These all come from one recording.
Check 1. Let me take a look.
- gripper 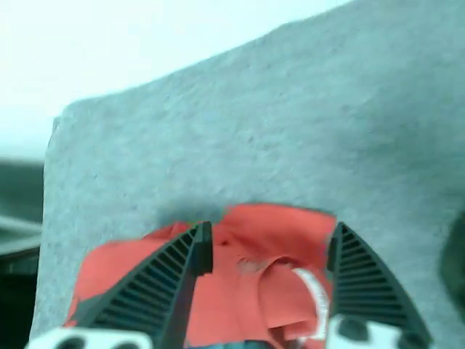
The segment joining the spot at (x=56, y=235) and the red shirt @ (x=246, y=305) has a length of 0.33 m.
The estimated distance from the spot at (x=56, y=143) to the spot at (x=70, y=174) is 0.06 m.
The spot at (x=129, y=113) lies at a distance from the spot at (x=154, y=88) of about 0.05 m.
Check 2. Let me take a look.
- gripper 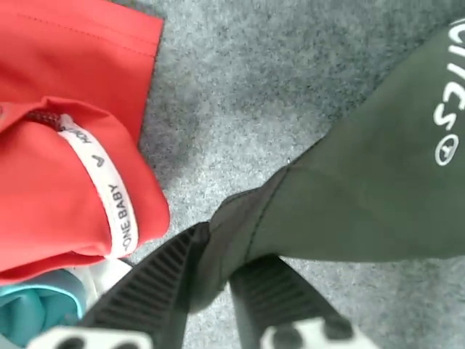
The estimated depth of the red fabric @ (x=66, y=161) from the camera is 0.12 m.
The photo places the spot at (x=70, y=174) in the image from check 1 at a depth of 0.47 m.
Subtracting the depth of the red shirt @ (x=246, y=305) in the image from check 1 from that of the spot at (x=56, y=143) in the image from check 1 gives 0.27 m.
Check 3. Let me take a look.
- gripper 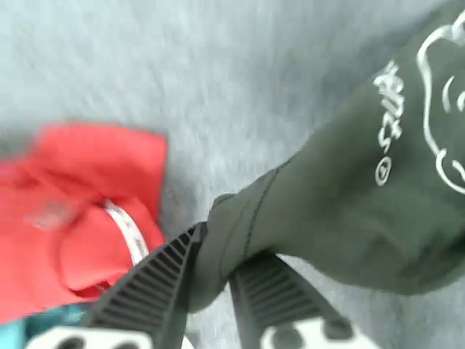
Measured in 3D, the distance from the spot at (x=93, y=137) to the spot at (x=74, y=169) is 0.03 m.
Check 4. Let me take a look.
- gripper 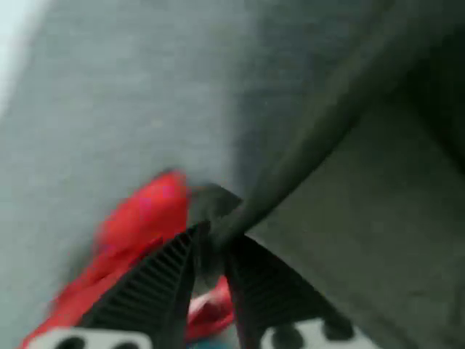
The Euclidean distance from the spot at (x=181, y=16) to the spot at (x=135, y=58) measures 0.05 m.
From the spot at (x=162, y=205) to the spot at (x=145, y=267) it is 0.17 m.
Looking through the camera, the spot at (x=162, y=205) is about 0.27 m away.
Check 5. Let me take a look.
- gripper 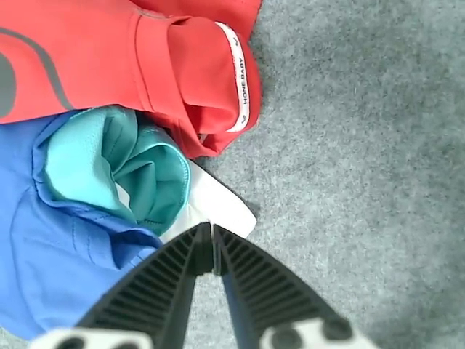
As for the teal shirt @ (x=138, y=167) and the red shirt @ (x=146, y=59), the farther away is the teal shirt.
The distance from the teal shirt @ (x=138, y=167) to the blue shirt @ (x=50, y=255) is 0.07 m.
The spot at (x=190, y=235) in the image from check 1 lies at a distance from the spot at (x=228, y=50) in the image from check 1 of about 0.34 m.
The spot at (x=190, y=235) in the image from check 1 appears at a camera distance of 0.12 m.
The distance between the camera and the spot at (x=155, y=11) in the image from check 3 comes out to 0.26 m.
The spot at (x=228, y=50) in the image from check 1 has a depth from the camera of 0.41 m.
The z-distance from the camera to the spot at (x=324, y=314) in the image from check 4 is 0.08 m.
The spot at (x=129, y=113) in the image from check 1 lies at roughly 0.45 m from the camera.
